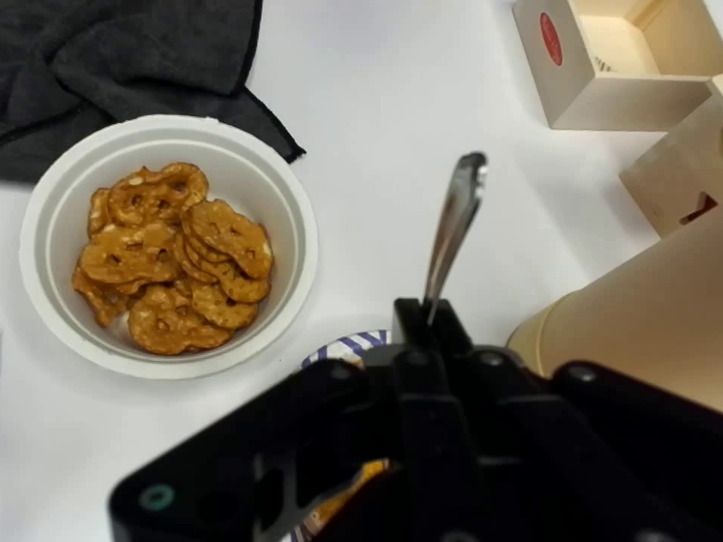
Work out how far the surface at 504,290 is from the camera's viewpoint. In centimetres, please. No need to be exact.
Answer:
roughly 39 cm
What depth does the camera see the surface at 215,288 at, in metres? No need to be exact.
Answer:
roughly 0.31 m
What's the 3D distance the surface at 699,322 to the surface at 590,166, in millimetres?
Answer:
roughly 259 mm
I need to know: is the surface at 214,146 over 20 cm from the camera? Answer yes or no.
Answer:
yes
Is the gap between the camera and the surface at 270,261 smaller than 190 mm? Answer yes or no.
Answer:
no
